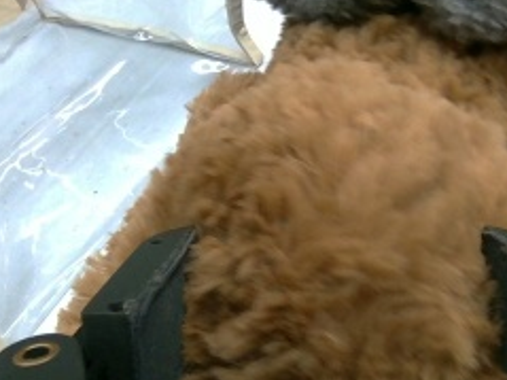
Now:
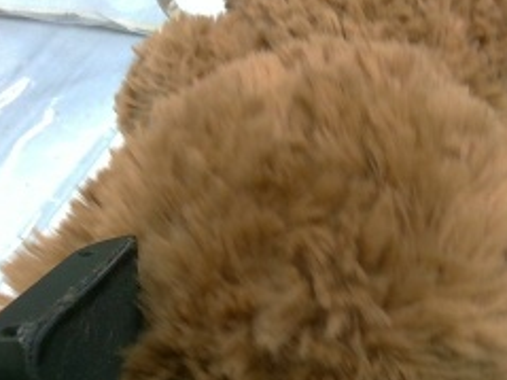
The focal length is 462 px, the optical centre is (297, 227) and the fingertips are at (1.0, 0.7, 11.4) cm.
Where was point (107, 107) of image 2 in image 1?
[172, 124]
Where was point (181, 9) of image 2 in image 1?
[249, 36]
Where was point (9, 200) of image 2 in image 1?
[78, 206]
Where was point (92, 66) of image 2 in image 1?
[159, 83]
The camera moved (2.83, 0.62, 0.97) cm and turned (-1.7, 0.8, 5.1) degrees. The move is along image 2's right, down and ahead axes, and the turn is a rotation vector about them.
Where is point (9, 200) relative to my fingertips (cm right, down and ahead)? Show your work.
In image 1: (78, 206)
Lens distortion: small
With the camera's turn undone = (78, 206) rotated by (1.7, -0.8, -5.1) degrees = (68, 212)
Shift in x = 68 - 9 = 59 px
Pixels from centre = 68 - 297 = -229 px
Depth = (focal length · move right - pixels from centre · move ahead) / shift = (462 · 2.83 - (-229) · 0.97) / 59 = (1307.46 - (-222.13)) / 59 = 1529.59 / 59 = 25.9 cm
Right of the camera ≈ -16.3 cm
Down from the camera ≈ -1.5 cm
Offset = (right, down, depth) - fingertips = (-16.3, -1.5, 25.9) - (1.0, 0.7, 11.4) = (-17.3, -2.2, 14.5) cm
Between the fingers? no
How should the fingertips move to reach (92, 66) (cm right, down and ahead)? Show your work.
In image 1: (159, 83)
Lens distortion: small
With the camera's turn undone = (159, 83) rotated by (1.7, -0.8, -5.1) degrees = (138, 81)
Shift in x = 138 - 92 = 46 px
Pixels from centre = 138 - 297 = -159 px
Depth = (focal length · move right - pixels from centre · move ahead) / shift = (462 · 2.83 - (-159) · 0.97) / 46 = (1307.46 - (-154.23)) / 46 = 1461.69 / 46 = 31.8 cm
Right of the camera = (x - centre x) · depth / focal length = (92 - 297) · 31.8 / 462 = -14.1 cm
Down from the camera = (y - centre y) · depth / focal length = (66 - 227) · 31.8 / 462 = -11.1 cm
Offset = (right, down, depth) - fingertips = (-14.1, -11.1, 31.8) - (1.0, 0.7, 11.4) = (-15.1, -11.8, 20.4) cm
Between the fingers? no
